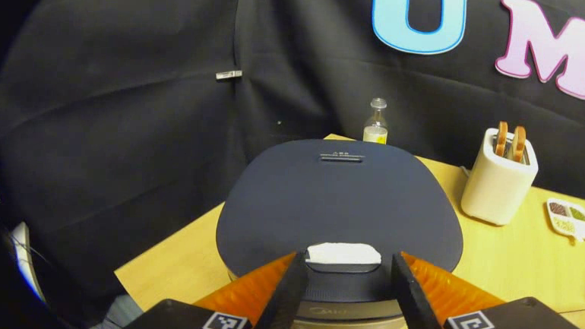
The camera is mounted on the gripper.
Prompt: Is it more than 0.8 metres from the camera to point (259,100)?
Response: yep

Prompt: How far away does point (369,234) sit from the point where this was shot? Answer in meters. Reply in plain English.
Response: 0.179 metres, roughly.

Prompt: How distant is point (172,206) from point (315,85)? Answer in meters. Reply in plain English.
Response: Just about 0.752 metres.

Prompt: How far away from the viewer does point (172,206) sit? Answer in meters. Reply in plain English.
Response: Approximately 0.876 metres.

